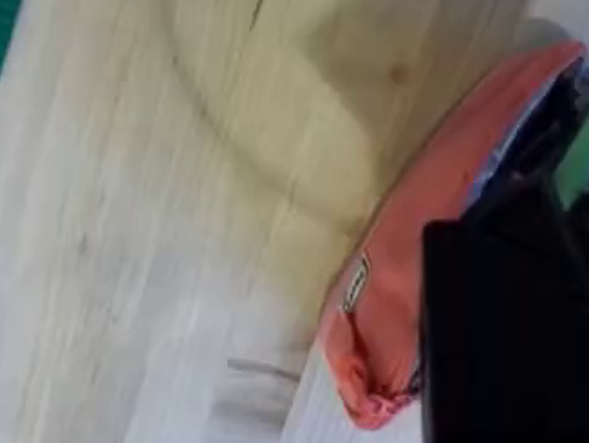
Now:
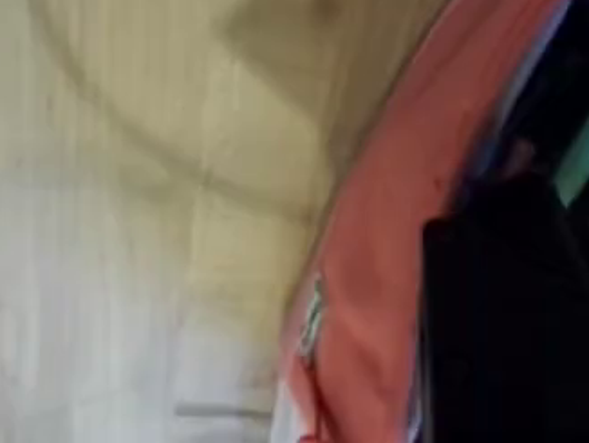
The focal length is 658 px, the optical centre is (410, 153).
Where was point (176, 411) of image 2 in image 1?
[228, 363]
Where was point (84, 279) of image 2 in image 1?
[190, 245]
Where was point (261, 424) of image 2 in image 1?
[291, 384]
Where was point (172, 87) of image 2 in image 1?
[286, 114]
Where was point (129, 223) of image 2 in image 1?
[233, 207]
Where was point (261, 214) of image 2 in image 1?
[327, 213]
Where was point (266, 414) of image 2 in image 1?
[296, 377]
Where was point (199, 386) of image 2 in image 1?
[253, 344]
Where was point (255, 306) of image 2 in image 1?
[308, 284]
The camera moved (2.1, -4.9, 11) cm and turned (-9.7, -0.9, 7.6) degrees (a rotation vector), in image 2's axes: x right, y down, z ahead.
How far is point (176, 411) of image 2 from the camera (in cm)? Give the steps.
In image 1: (228, 363)
Lens distortion: small
Without the rotation = (228, 363) rotated by (9.7, 0.9, -7.6) degrees = (267, 265)
Parallax in y = 265 − 411 = -146 px
Pixels from centre = 265 − 153 = 112 px
Depth = (focal length × move down − pixels from centre × move ahead) ÷ parallax = (658 × (-4.9) − 112 × 11) ÷ (-146) = (-3224.2 − 1232) ÷ (-146) = -4456.2 ÷ (-146) = 30.5 cm
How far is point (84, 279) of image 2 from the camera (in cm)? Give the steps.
In image 1: (190, 245)
Lens distortion: small
Without the rotation = (190, 245) rotated by (9.7, 0.9, -7.6) degrees = (211, 160)
Parallax in x = 211 − 84 = 127 px
Pixels from centre = 211 − 410 = -199 px
Depth = (focal length × move right − pixels from centre × move ahead) ÷ parallax = (658 × 2.1 − (-199) × 11) ÷ 127 = (1381.8 − (-2189)) ÷ 127 = 3570.8 ÷ 127 = 28.1 cm
